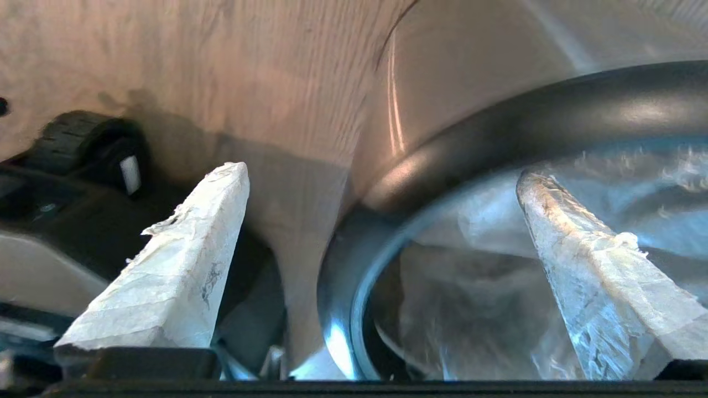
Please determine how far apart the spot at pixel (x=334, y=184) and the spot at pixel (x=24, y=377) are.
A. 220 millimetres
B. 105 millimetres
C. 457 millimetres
C.
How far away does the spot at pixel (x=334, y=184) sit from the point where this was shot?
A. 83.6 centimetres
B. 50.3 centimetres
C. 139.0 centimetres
B.
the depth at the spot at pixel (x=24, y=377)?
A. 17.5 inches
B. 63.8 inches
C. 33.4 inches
A.
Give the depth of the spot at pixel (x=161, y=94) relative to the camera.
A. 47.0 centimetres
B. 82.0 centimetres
A.
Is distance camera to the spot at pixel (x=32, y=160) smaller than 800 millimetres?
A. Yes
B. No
A.
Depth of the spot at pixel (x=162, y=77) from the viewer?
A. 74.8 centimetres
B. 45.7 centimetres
B.
